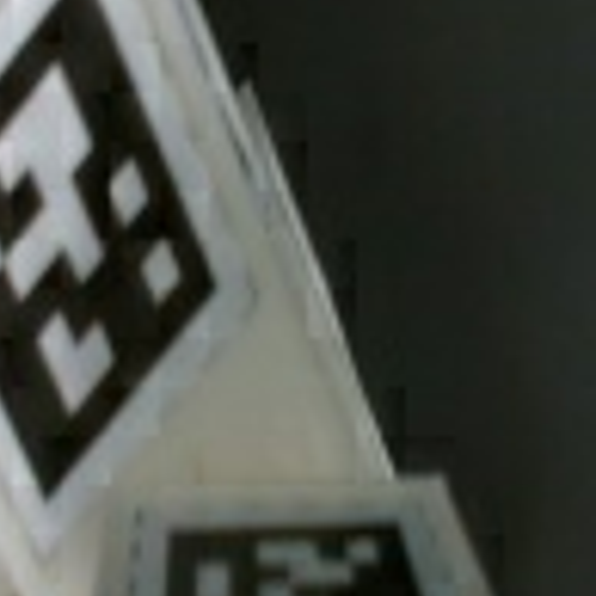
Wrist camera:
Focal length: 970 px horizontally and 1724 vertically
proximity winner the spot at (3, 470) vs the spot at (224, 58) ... The spot at (3, 470).
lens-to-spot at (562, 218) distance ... 19.6 centimeters.
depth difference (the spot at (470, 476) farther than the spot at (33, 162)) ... 11.1 centimeters.
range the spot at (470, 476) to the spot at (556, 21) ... 5.3 centimeters.
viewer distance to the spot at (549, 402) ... 20.1 centimeters.
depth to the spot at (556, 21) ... 19.0 centimeters.
